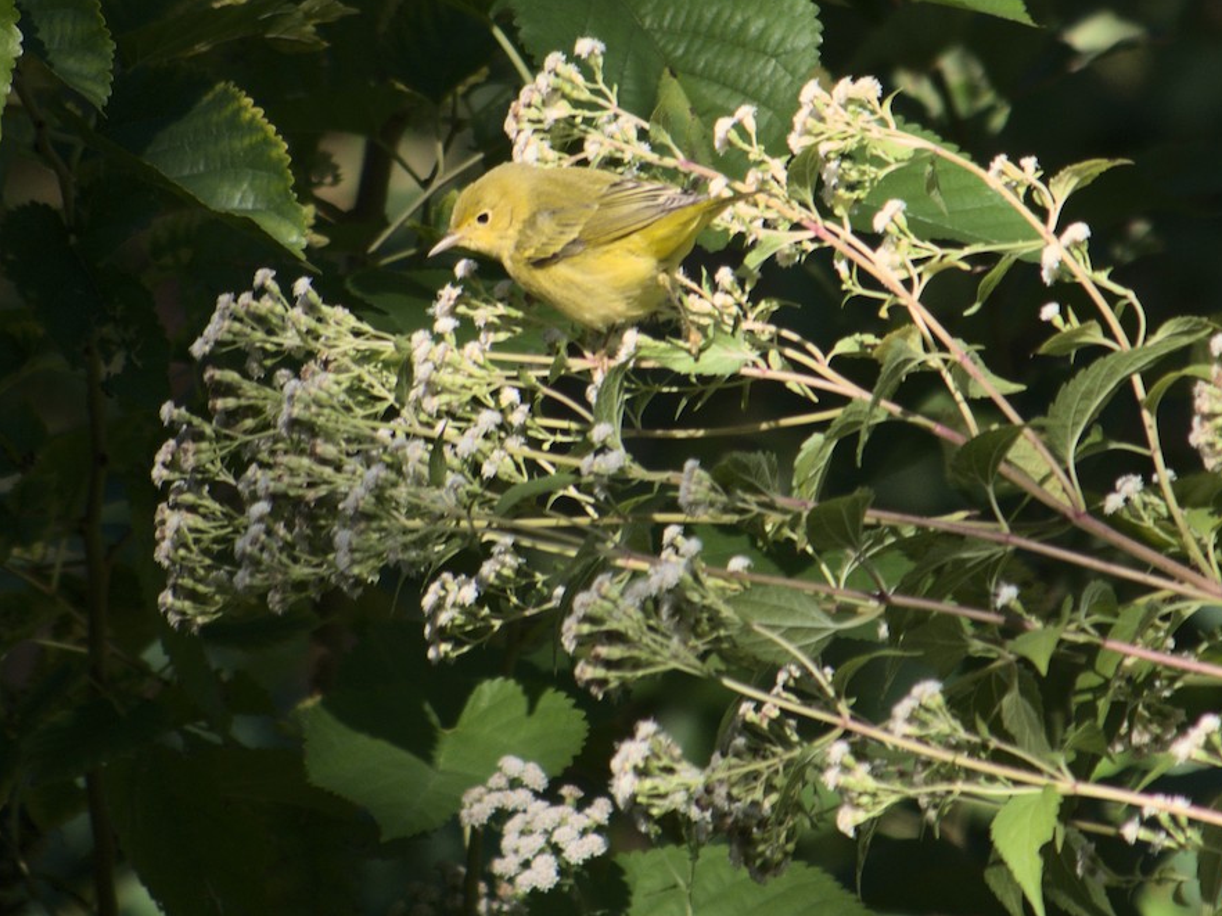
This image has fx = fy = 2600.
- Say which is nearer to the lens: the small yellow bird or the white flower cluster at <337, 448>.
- the white flower cluster
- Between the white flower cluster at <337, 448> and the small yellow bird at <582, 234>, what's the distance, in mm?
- ~267 mm
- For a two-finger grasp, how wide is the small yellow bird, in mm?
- ~57 mm
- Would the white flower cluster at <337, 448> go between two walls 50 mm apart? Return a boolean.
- false
